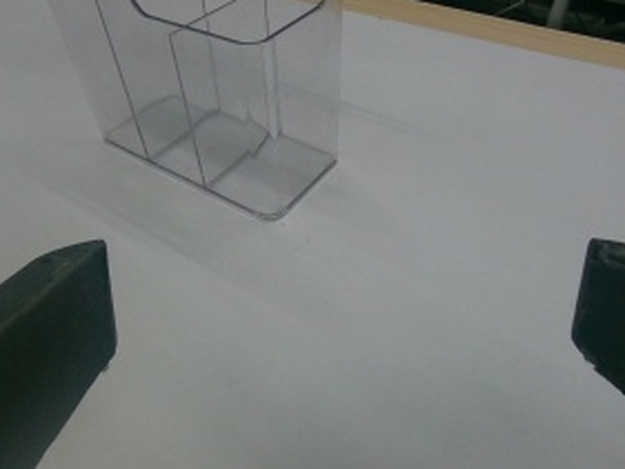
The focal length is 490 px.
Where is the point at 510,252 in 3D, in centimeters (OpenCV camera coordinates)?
(8.5, 0.8, 21.0)

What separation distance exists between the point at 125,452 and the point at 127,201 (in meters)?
0.123

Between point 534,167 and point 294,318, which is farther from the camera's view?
point 534,167

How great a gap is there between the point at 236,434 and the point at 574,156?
0.705 ft

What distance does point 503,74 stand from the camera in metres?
0.312

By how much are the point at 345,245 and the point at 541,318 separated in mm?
82

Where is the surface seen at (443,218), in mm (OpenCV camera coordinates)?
(60, -7, 224)

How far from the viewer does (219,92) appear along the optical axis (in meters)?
0.184

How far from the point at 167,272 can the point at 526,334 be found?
14.4 centimetres

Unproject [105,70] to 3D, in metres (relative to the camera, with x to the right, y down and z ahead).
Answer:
(-0.097, -0.077, 0.221)

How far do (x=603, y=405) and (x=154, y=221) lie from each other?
193mm

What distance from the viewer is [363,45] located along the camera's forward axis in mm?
344

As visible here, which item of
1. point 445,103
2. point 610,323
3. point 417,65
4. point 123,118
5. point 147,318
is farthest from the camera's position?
point 417,65

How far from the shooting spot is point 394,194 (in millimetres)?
236

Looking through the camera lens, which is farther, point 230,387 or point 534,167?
point 534,167

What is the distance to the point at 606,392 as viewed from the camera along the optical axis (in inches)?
6.56

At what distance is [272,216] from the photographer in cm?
22.5

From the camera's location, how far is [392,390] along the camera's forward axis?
16.8cm

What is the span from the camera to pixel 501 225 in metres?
0.221

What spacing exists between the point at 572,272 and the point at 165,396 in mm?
167

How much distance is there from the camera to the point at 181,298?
0.195 metres

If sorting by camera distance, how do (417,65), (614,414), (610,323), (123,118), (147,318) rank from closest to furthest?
(610,323) < (614,414) < (147,318) < (123,118) < (417,65)

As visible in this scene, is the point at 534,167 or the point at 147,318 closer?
the point at 147,318
